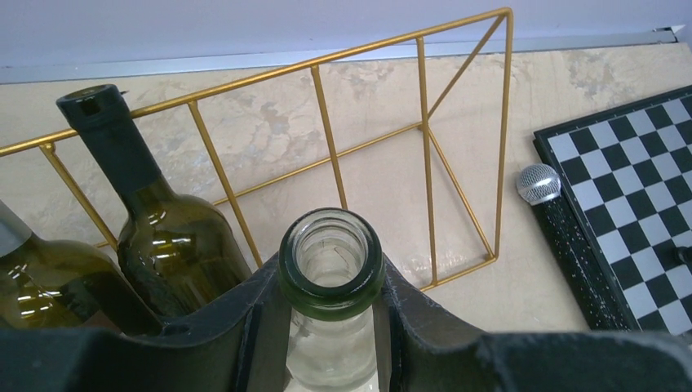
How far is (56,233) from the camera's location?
378mm

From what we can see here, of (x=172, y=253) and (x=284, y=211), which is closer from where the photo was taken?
(x=172, y=253)

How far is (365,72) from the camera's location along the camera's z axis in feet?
1.60

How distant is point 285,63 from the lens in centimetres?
48.4

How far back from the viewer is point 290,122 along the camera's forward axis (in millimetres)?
452

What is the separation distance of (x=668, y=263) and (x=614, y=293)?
0.321 ft

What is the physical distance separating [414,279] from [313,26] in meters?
0.35

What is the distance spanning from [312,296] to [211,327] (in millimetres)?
46

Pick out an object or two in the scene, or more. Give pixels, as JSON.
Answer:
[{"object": "wine bottle", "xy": [330, 292]}, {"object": "wine rack", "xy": [425, 147]}]

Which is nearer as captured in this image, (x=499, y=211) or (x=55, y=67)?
(x=499, y=211)

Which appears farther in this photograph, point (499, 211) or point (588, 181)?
point (588, 181)

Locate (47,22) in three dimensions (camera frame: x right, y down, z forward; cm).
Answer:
(-34.1, -19.8, 39.0)

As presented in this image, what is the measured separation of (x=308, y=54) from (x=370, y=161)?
0.596 ft

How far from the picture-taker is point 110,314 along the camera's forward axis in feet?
0.75

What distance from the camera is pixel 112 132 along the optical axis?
7.44 inches

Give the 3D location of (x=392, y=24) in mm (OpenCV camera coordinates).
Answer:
(57, -244, 487)

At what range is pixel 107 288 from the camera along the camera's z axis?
23.0cm

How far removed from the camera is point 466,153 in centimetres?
47.7
